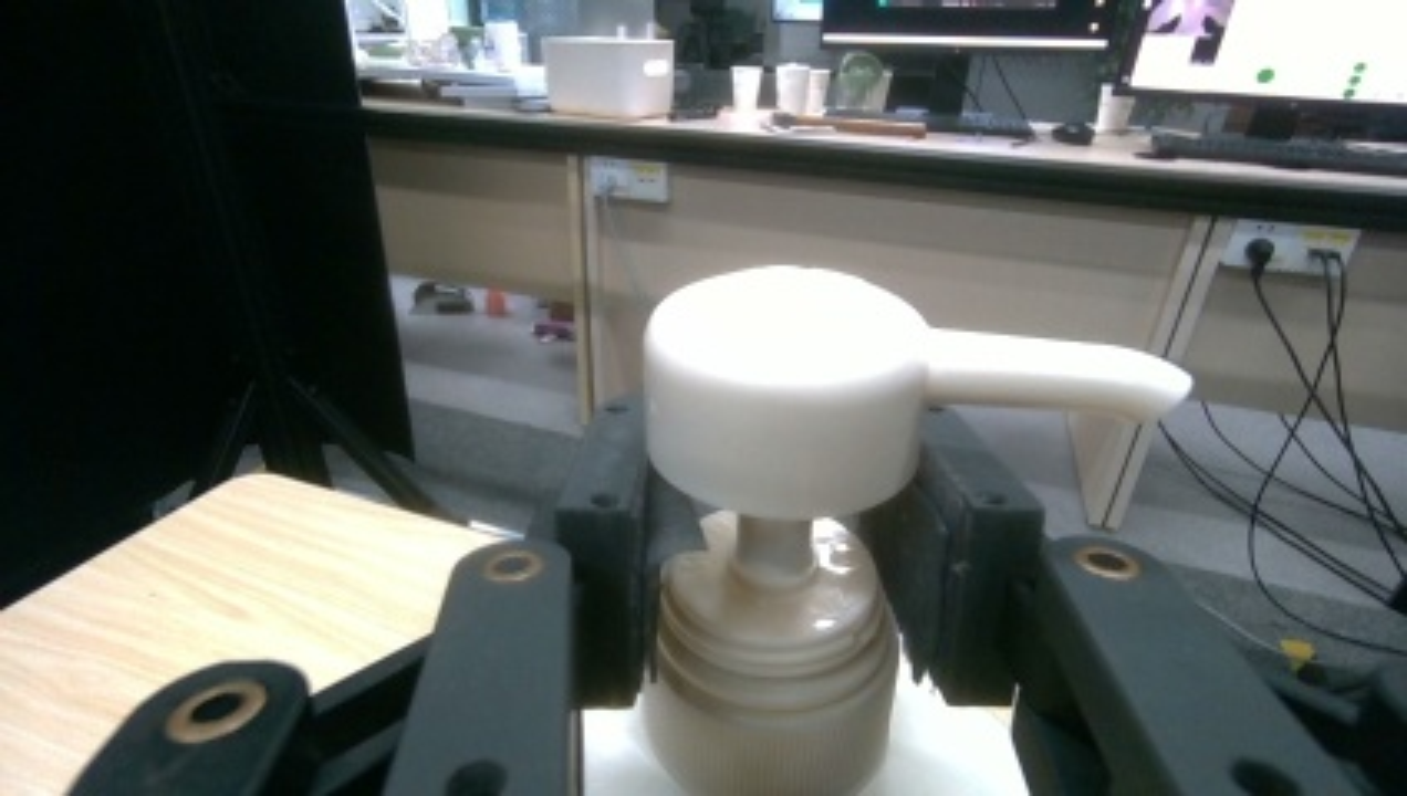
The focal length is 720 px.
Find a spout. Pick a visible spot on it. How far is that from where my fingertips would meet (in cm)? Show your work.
Where the fingertips would meet: at (759, 440), depth ≈ 11.2 cm
Spout: at (990, 369), depth ≈ 7.8 cm
Ahead = object depth - fingertip depth = 7.8 - 11.2 = -3.4 cm
Right of the fingertips ≈ 2.2 cm
Down from the fingertips ≈ -1.0 cm
Distance = sqrt(ahead^2 + right^2 + down^2) = sqrt((-3.4)^2 + 2.2^2 + (-1.0)^2) = 4.2 cm
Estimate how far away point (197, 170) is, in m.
1.15
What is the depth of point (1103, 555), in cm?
7.1
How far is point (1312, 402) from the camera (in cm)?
119.5
